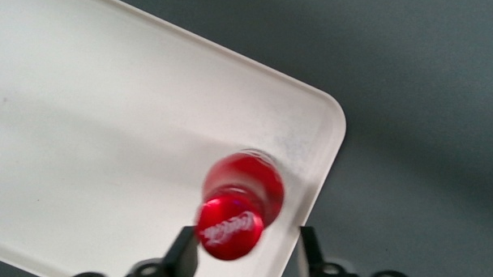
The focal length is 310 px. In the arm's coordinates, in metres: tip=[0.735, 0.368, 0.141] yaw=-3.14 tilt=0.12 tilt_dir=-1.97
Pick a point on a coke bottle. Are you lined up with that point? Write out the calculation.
Coke bottle: pixel (241, 202)
Where the gripper would land: (243, 241)
Error right in the picture ≈ -0.001 m
Error up in the picture ≈ 0.021 m
Picture right, in the arm's axes = (cos(yaw), sin(yaw)) = (cos(-3.14), sin(-3.14)) = (-1.000, -0.002)
Picture up, in the arm's axes = (-sin(yaw), cos(yaw)) = (0.002, -1.000)
Move = error right × picture right + error up × picture up = -0.001 × (-1.000, -0.002) + 0.021 × (0.002, -1.000) = (0.001, -0.021) m
Target = tip + move = (0.735, 0.368) + (0.001, -0.021) = (0.736, 0.347) m
Distance to move = √(0.001² + (-0.021)²) = 0.021 m
Lined up (within 0.02 m)? 0.021 ≥ 0.02, so no
